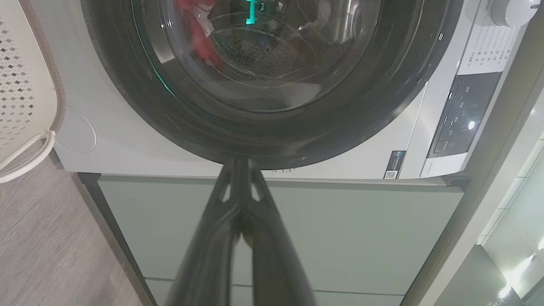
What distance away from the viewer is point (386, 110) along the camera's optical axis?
430 millimetres

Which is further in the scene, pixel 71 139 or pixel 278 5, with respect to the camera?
pixel 71 139

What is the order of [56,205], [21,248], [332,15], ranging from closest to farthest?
[332,15] < [21,248] < [56,205]

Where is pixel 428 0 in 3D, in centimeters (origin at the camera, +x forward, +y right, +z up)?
(35.2, 19.7, 19.3)

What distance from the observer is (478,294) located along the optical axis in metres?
1.081

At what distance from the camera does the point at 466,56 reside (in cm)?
42.9

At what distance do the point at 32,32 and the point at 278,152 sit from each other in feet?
1.398

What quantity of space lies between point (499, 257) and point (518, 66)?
3.774ft

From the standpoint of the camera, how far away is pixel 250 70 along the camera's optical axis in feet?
1.593

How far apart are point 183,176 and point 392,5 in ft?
1.611

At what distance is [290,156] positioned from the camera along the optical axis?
19.25 inches

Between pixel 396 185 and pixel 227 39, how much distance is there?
17.58 inches

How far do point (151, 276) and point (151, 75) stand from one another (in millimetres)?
708

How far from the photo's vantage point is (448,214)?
0.622 meters

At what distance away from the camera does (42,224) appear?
1.809ft

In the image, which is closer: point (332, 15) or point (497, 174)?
point (332, 15)

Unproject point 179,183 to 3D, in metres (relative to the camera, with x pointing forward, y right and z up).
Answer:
(0.601, -0.209, -0.067)

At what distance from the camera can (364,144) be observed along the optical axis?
1.679 ft

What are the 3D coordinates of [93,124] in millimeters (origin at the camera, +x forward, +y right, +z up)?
(504, -350, 57)

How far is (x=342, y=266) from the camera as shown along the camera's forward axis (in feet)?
2.484

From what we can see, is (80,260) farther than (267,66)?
Yes

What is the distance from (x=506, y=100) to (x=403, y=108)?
0.215m

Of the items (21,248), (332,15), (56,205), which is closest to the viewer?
(332,15)
